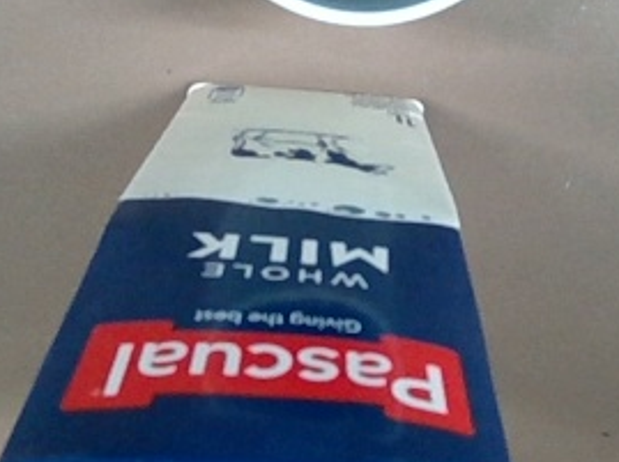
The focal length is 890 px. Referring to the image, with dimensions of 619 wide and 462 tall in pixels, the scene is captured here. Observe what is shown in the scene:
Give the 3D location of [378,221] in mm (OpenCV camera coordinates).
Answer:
(14, -2, 182)

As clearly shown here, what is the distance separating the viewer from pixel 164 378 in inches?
5.08

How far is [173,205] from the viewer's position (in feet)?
0.604

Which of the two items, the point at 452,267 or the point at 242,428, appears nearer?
the point at 242,428

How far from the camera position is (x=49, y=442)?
0.388ft

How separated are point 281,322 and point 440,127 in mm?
162

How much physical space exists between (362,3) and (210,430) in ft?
0.377

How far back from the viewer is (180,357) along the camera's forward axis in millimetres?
134

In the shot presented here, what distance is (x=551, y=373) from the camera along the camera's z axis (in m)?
0.319

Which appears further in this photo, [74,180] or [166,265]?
[74,180]

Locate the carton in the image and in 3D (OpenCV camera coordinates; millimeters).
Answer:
[268, 350], at (-6, 18, 135)

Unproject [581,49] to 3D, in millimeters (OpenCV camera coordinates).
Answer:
(87, -58, 282)

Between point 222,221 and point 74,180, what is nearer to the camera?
point 222,221

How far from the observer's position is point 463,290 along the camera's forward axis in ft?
0.524

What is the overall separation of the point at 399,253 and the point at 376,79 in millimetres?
127

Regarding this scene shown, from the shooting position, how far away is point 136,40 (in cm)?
28.0

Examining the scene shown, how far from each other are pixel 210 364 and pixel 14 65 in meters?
0.184

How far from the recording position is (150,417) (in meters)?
0.121
